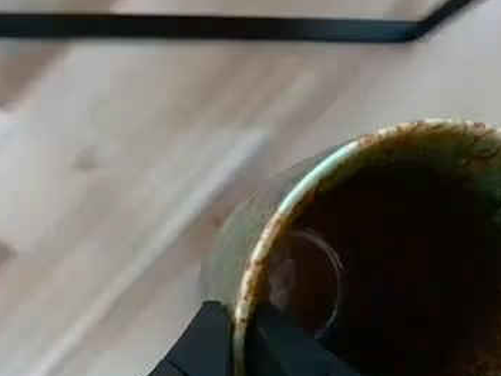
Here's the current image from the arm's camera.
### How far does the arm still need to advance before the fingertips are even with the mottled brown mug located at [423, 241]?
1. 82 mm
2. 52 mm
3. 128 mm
2

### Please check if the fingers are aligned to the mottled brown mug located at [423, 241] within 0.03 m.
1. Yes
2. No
2

